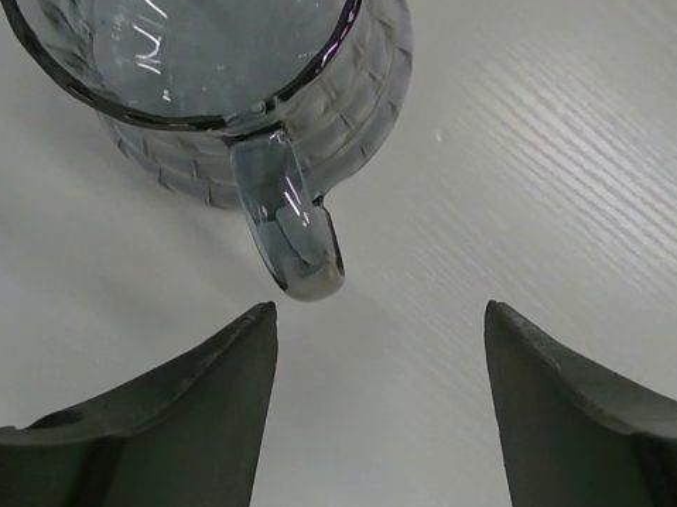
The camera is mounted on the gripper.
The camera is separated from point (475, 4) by 20.7 centimetres.
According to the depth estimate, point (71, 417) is 7.9 centimetres from the camera.
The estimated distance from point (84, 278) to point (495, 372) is 16.4 centimetres.
